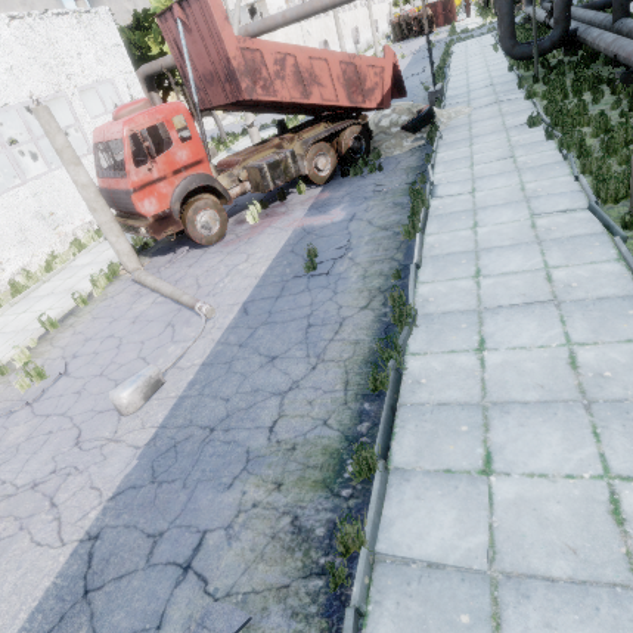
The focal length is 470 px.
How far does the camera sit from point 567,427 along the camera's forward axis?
4994 mm

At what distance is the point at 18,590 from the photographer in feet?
16.3

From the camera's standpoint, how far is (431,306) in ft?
24.9

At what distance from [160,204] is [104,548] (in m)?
8.77

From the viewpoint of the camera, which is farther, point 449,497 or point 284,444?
point 284,444

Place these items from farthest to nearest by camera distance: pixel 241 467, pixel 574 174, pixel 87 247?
pixel 87 247, pixel 574 174, pixel 241 467

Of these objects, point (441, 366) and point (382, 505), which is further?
point (441, 366)

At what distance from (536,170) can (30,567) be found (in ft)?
39.4

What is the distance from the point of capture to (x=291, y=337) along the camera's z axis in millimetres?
7913

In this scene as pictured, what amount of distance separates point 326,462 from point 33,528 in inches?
149

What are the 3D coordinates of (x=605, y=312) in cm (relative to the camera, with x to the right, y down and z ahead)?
(373, -6, 636)

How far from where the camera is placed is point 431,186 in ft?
40.3

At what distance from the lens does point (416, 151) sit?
15558 millimetres

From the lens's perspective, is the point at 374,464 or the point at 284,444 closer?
the point at 374,464

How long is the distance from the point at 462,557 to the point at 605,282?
470 cm

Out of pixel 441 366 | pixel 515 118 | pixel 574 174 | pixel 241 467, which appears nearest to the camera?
pixel 241 467

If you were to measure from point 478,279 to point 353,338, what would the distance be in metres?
2.32

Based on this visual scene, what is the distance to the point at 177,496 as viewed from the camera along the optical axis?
18.2ft

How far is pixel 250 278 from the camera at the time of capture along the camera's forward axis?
10.5m

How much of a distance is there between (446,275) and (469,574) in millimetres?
5231

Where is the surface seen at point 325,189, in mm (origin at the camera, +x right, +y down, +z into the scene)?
(234, -3964, 14789)

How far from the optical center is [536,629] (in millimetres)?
3557

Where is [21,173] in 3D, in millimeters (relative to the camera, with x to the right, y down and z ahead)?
(-10614, -5137, 16332)
